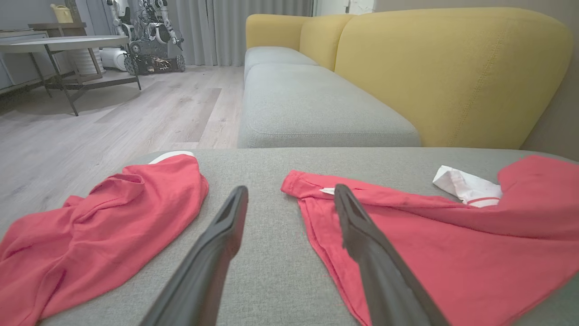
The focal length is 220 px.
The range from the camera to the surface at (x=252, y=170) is 37 cm.
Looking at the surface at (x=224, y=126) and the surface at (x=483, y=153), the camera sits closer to the surface at (x=483, y=153).
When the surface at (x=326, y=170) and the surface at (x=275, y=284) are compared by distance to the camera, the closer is the surface at (x=275, y=284).
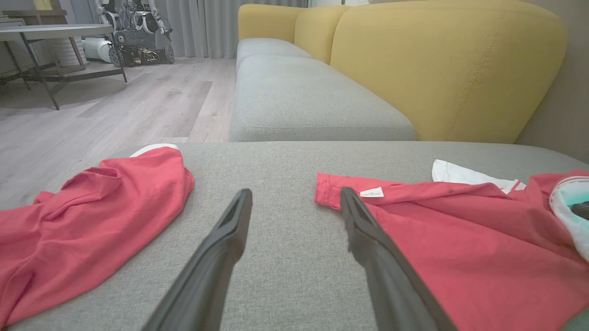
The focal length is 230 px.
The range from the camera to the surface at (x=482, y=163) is 41 cm.
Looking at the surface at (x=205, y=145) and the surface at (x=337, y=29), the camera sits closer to the surface at (x=205, y=145).
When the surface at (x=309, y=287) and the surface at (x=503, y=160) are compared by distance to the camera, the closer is the surface at (x=309, y=287).
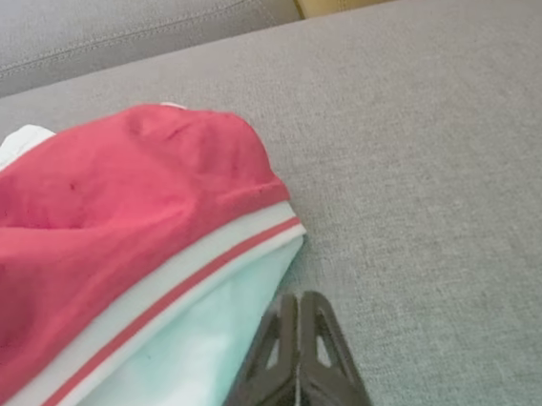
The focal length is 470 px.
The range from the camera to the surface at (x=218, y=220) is 16 cm.
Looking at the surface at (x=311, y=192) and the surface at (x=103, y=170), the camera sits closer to the surface at (x=103, y=170).
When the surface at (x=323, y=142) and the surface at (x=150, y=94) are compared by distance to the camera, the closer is the surface at (x=323, y=142).
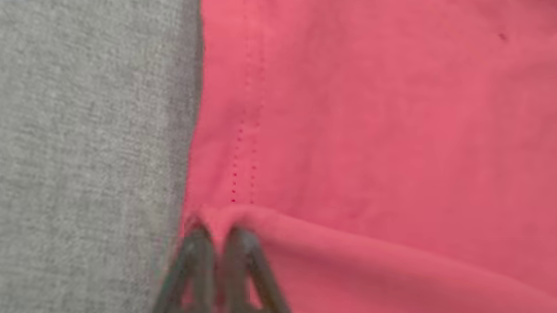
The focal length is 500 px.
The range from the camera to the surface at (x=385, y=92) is 18 cm.
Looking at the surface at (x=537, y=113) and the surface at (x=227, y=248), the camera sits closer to the surface at (x=227, y=248).
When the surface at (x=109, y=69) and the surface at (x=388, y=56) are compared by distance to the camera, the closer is the surface at (x=109, y=69).
